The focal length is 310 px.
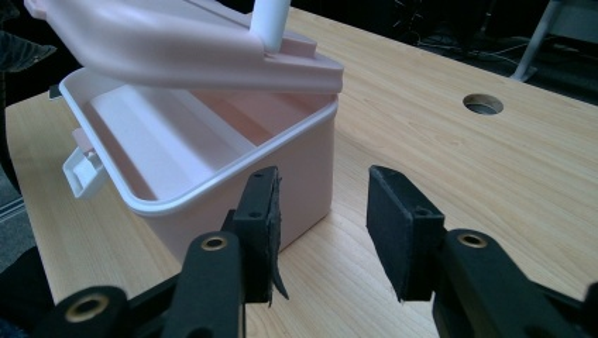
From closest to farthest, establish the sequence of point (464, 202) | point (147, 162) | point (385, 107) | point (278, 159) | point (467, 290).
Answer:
point (467, 290)
point (278, 159)
point (147, 162)
point (464, 202)
point (385, 107)

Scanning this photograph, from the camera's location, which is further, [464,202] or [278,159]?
[464,202]

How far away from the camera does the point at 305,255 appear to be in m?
0.279

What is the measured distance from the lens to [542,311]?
4.8cm

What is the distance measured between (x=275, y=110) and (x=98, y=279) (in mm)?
225

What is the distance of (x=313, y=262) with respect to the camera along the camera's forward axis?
27.4cm

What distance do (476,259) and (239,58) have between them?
13.6cm

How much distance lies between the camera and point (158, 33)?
0.418ft

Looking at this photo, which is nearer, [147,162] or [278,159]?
[278,159]

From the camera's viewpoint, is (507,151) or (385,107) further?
(385,107)

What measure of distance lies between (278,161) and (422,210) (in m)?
0.139

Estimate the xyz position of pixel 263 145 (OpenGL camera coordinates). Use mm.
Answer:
(-22, 14, -191)

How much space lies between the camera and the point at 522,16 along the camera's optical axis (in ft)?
5.775

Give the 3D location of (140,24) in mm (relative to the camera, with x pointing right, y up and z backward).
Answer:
(-65, 59, -124)

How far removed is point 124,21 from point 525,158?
39.2 cm

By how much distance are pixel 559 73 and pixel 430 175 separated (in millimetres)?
1809

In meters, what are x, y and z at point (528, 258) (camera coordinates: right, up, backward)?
(0.197, -0.077, -0.261)

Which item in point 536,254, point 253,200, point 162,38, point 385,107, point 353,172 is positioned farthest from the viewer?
point 385,107

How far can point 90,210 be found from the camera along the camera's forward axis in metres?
0.337

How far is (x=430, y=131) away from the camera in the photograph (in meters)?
0.382

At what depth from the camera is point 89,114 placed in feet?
0.901

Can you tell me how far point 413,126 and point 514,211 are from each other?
0.150 meters

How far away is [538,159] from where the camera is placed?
1.105 feet
